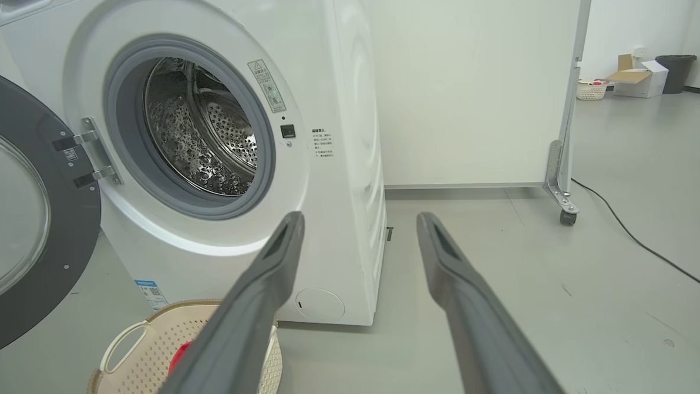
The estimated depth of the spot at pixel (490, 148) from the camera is 40.5 inches.
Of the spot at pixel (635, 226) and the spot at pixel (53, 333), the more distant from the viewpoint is the spot at pixel (635, 226).
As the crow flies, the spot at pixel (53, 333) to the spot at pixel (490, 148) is 59.0 inches.
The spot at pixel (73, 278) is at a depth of 20.0 inches.
